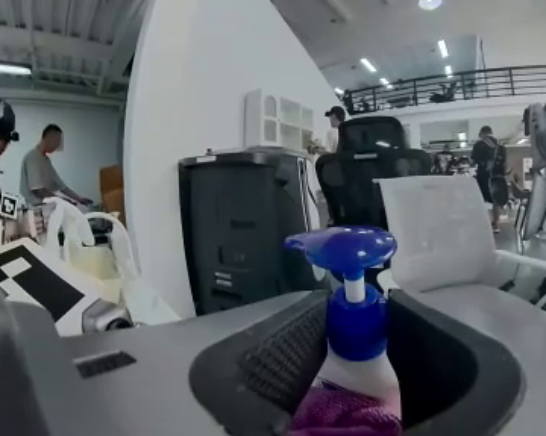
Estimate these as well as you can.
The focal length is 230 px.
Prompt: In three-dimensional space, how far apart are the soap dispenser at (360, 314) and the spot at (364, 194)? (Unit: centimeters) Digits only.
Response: 89.8

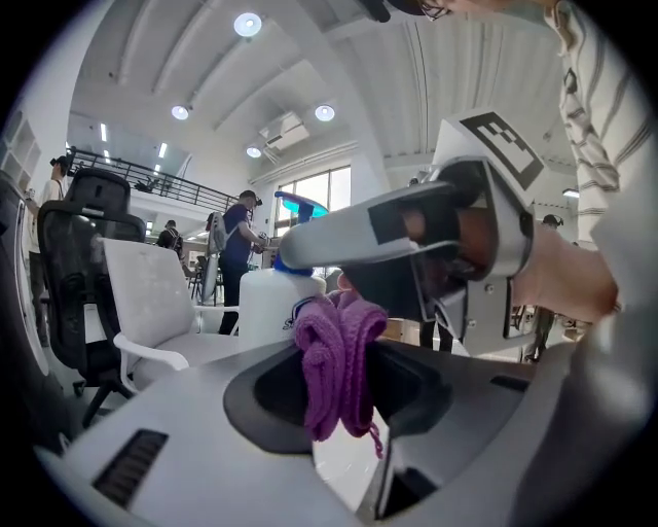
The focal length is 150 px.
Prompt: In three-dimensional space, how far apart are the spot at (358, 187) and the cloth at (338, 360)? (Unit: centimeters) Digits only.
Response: 486.7

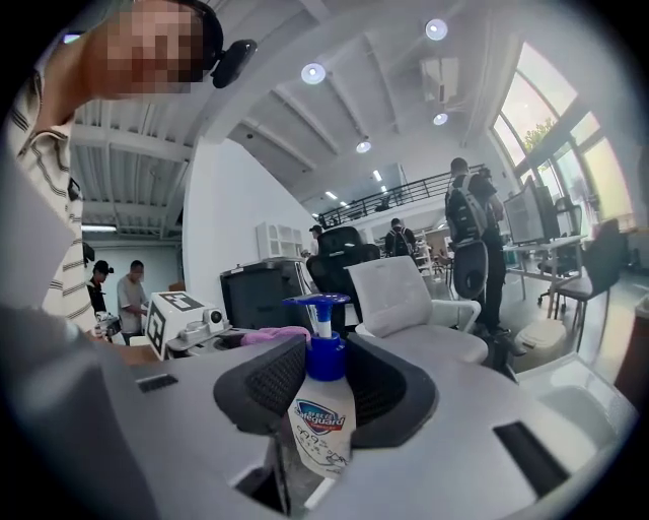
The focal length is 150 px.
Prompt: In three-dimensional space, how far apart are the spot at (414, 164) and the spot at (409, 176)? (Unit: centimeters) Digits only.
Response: 50.8

